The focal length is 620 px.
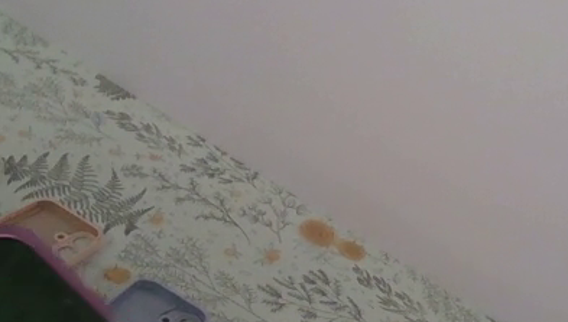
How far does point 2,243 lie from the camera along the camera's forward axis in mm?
277

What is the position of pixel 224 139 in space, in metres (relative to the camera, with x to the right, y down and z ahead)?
(-0.065, -0.022, 0.723)

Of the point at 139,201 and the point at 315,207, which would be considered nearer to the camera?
the point at 139,201

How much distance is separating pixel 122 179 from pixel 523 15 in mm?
409

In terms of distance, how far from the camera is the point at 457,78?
0.54 metres

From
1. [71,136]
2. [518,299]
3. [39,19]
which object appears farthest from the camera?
[39,19]

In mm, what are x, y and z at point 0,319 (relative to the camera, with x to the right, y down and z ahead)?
(-127, 72, 286)

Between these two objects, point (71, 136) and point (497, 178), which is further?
point (71, 136)

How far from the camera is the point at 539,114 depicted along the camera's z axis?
50.9 centimetres

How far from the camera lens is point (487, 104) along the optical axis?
531 millimetres

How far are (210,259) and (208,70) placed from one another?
0.22 metres

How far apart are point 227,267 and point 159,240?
0.07 m

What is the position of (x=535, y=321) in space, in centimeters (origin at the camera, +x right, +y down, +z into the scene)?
(25.2, 16.0, 58.6)

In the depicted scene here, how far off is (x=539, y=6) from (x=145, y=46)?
43.4cm

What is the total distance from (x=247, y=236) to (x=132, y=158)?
0.508ft

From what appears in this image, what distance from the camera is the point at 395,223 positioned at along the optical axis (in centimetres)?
63.5

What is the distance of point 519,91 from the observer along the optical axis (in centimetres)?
51.1

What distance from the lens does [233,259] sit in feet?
1.95

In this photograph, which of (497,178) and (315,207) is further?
(315,207)

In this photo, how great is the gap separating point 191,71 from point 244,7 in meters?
0.11

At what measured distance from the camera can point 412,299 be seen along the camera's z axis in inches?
23.90

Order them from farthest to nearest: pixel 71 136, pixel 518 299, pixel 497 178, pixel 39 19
pixel 39 19 > pixel 71 136 > pixel 518 299 > pixel 497 178

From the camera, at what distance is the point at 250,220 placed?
645 millimetres
